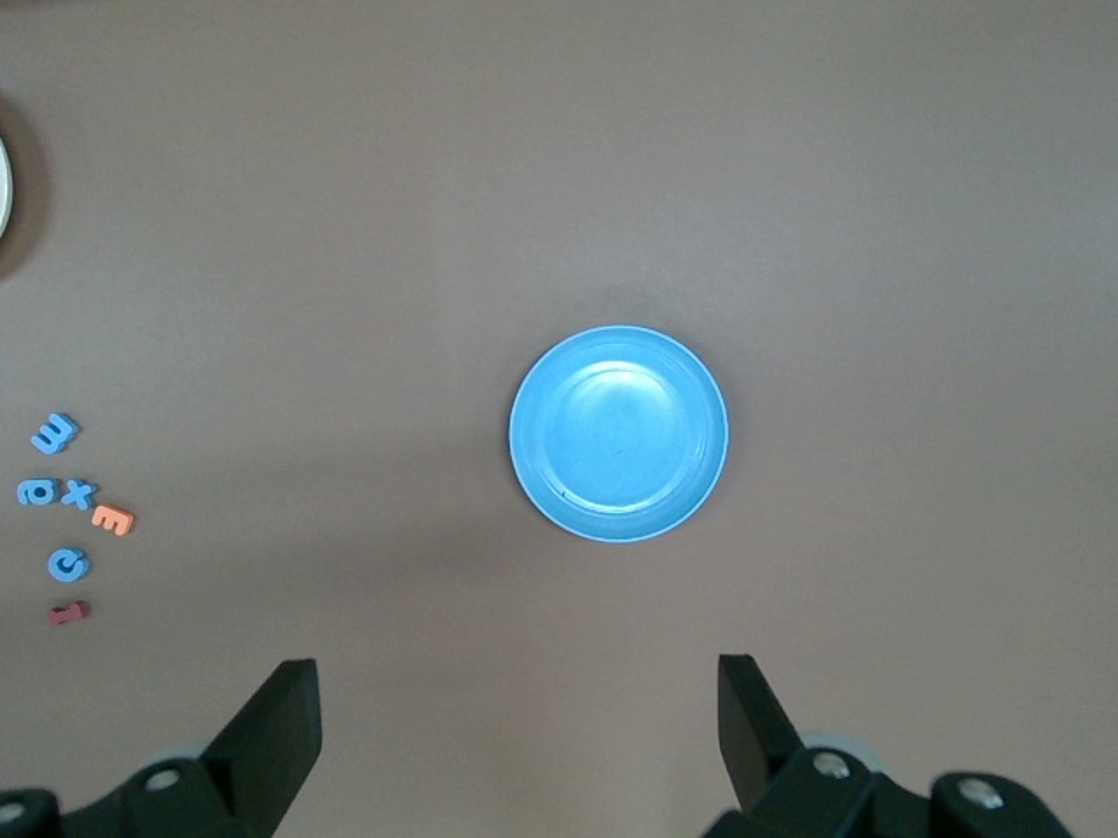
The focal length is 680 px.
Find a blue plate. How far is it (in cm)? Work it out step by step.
Pixel: (619, 428)
Edges: (510, 433), (727, 433)
Size in the image = 727 − 510 = 217 px
True size ≈ 19.5 cm
Depth = focal length × true size / size in the image = 680 × 19.5 / 217 = 61.1 cm
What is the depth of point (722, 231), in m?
0.613
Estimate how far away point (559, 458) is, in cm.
63.1
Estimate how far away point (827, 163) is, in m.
0.607
